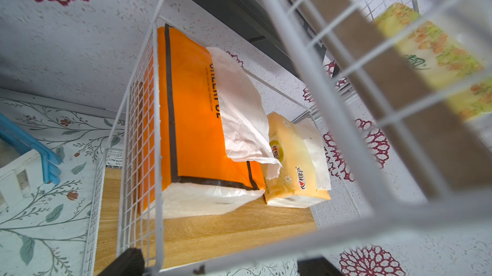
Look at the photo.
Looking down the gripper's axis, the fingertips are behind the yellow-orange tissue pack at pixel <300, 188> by 0.123 m.
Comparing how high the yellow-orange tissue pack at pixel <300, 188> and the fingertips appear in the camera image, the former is higher.
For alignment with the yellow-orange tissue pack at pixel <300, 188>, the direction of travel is right.
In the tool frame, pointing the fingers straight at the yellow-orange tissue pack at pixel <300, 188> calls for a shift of 0.094 m to the right and 0.051 m down.
